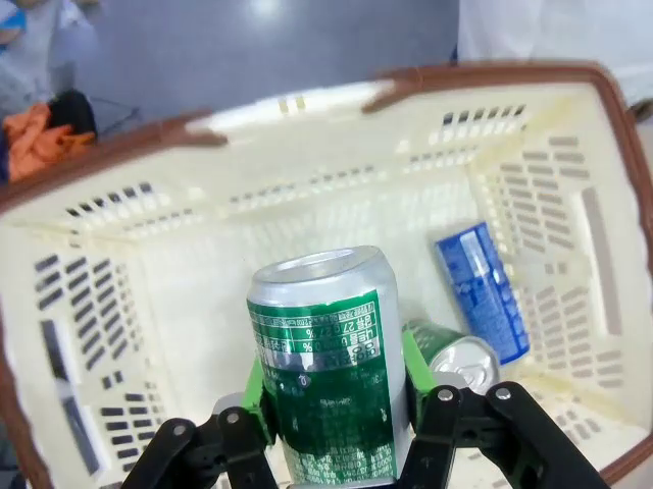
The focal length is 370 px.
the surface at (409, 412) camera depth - 121 mm
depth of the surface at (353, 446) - 108 mm
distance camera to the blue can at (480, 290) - 306 mm
